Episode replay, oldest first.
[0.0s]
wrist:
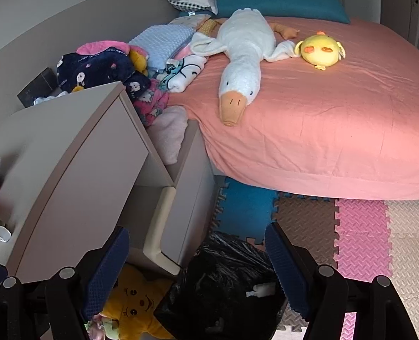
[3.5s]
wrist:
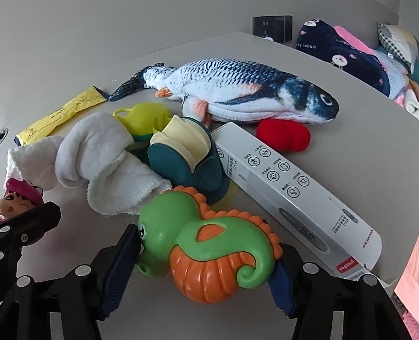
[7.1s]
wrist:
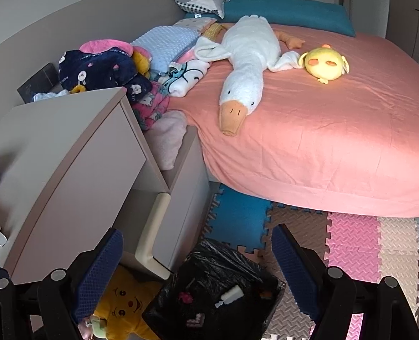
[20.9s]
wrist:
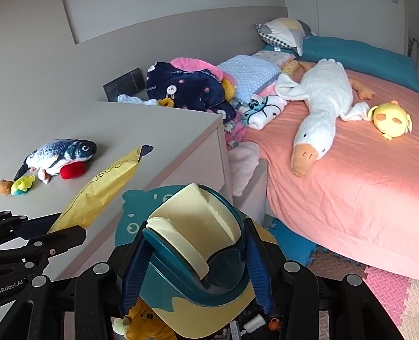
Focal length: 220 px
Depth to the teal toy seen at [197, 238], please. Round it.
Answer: I'd say 9 cm.
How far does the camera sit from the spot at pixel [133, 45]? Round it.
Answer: Roughly 70 cm from the viewpoint.
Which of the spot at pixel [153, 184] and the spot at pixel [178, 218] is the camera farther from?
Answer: Probably the spot at pixel [153, 184].
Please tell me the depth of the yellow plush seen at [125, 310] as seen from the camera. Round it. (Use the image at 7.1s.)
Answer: I'd say 65 cm.
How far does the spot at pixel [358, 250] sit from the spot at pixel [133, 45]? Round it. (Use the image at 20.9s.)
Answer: roughly 123 cm
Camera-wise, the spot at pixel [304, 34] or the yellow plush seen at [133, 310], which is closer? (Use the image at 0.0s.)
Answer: The yellow plush seen at [133, 310] is closer.
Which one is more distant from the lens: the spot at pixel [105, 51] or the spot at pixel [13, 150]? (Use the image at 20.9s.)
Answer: The farther one is the spot at pixel [105, 51].
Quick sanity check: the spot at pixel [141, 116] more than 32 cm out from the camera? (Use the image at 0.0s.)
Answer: Yes.
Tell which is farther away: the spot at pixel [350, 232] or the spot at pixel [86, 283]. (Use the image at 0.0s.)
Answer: It's the spot at pixel [350, 232].
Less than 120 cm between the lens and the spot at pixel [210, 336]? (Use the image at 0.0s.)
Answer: Yes.
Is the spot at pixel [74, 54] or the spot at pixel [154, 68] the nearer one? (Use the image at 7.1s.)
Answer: The spot at pixel [74, 54], it seems.
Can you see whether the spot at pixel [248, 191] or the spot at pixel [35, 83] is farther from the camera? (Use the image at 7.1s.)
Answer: The spot at pixel [248, 191], by depth.
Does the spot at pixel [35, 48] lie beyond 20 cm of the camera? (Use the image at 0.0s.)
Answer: Yes.
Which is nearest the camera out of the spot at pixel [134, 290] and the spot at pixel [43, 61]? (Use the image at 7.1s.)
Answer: Closer: the spot at pixel [43, 61]
